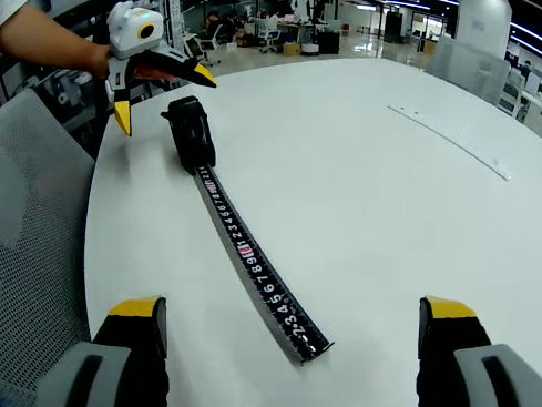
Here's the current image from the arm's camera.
Prompt: What's the camera's distance to pixel (431, 271)? (Unit: cm)
Response: 17.7 cm

Prompt: Tell me the distance between the camera and pixel (125, 312). (Unit: cm)
Response: 8.6 cm

Prompt: Along the optical axis, what's the offset from pixel (244, 282) to pixel (351, 75)? (Unit: cm)
Response: 41.7 cm

Prompt: Now determine: pixel (211, 59) or pixel (302, 309), which is farther from the camera?
Response: pixel (211, 59)

